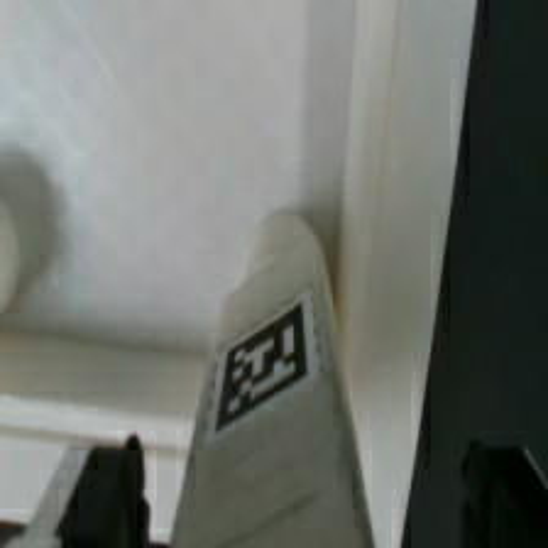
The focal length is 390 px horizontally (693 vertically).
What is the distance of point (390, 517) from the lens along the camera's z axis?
0.442 feet

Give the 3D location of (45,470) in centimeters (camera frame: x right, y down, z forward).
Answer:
(-7.8, 3.8, 12.9)

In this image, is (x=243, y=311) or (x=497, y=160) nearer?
(x=243, y=311)

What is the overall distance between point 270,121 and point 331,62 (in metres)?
0.02

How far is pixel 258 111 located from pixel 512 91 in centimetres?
8.8

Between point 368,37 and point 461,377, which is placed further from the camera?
point 461,377

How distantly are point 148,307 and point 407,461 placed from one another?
0.320ft

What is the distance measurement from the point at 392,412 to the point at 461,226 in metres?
0.05

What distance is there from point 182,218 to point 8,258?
0.194ft

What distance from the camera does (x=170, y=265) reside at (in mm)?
142

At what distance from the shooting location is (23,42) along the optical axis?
0.420 feet

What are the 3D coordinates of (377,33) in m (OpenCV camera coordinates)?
(0.027, -0.036, 0.104)

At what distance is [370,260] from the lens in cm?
11.6

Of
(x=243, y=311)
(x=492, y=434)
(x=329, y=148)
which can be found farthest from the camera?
(x=492, y=434)

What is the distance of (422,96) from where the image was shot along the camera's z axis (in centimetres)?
10.7

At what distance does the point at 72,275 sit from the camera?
0.468 feet

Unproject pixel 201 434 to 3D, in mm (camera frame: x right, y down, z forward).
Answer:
(-16, 20, 83)

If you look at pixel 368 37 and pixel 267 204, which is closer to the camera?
pixel 368 37

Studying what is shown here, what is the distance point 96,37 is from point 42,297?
0.190ft

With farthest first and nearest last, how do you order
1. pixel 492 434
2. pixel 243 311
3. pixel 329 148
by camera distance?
pixel 492 434, pixel 329 148, pixel 243 311

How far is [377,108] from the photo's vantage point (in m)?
0.11

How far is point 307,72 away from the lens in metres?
0.13

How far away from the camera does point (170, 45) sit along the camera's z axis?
0.13 m
